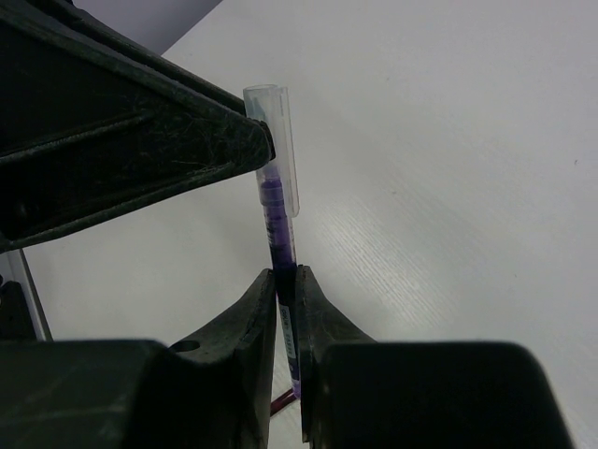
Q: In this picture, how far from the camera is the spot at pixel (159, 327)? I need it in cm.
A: 35.9
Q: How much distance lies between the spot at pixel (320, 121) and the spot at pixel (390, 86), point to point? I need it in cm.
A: 7.7
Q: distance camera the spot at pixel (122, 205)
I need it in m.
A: 0.112
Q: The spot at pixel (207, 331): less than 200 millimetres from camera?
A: yep
